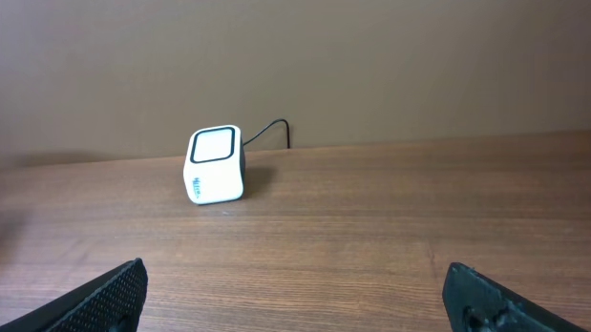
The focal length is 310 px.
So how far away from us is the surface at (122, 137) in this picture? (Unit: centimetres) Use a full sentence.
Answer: The camera is separated from the surface at (122, 137) by 70.4 centimetres.
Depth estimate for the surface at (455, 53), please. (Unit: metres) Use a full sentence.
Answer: From the lens, the surface at (455, 53) is about 0.515 metres away.
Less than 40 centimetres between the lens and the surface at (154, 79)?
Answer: no
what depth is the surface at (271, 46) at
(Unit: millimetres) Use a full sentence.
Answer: In this image, the depth of the surface at (271, 46) is roughly 554 millimetres.
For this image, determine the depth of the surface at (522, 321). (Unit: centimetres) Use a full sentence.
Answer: The distance between the lens and the surface at (522, 321) is 6.3 centimetres.
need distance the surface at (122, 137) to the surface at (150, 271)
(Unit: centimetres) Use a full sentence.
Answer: The estimated distance from the surface at (150, 271) to the surface at (122, 137) is 44.1 centimetres.
